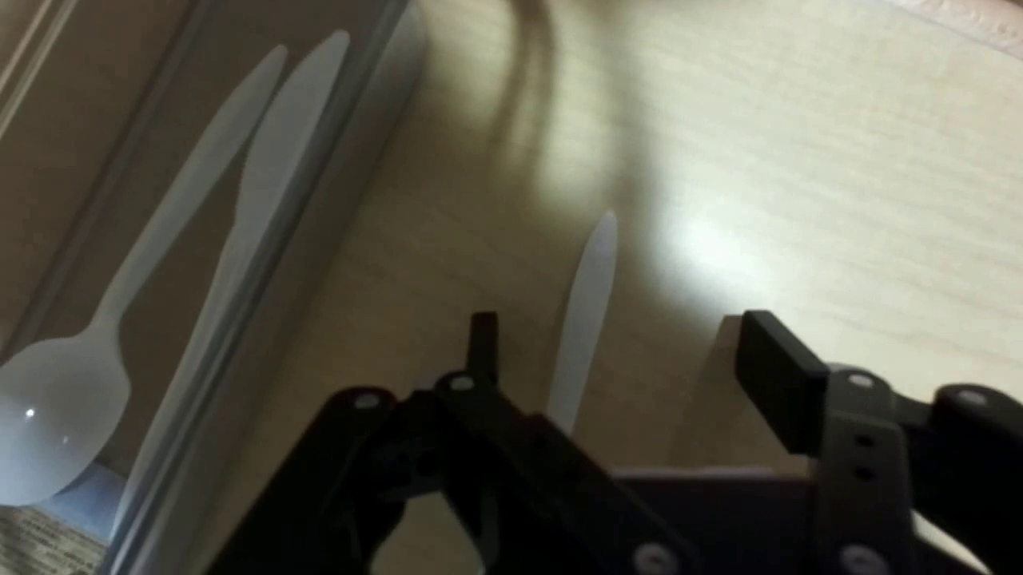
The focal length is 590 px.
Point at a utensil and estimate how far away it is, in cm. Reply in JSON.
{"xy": [285, 130], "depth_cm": 17.3}
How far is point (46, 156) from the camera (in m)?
0.180
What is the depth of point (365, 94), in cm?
17.1
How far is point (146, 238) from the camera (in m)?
0.175
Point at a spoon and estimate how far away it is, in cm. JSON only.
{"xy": [65, 384], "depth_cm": 16.5}
